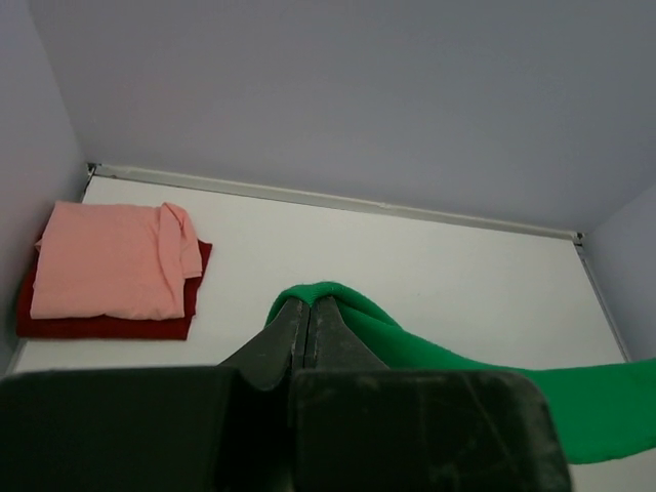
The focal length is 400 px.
shallower of the spot at 314,316 and the spot at 229,182: The spot at 314,316
estimated 3D distance, the spot at 344,110 to the spot at 103,210: 45 cm
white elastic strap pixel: Not in view
folded dark red t-shirt (x, y): 104,326
can see the salmon pink t-shirt: YES
